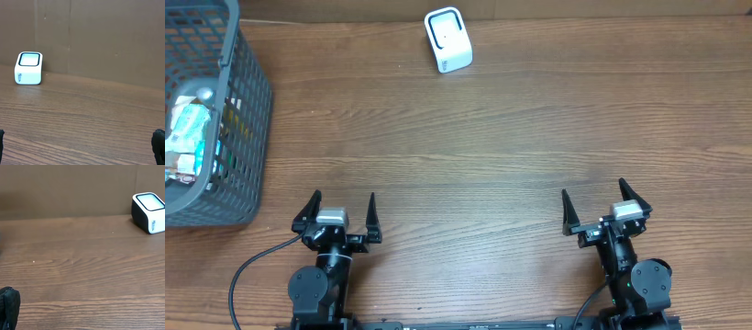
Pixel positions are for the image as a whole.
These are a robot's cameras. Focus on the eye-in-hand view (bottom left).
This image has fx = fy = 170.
Query: What's the forward offset of the scanner @ <152, 213> from the fingertips along the tool axis?
Result: The scanner @ <152, 213> is 387 millimeters ahead.
Query: What's the horizontal offset of the scanner @ <152, 213> from the tool tip in this view?
Result: 157 millimeters to the right, approximately.
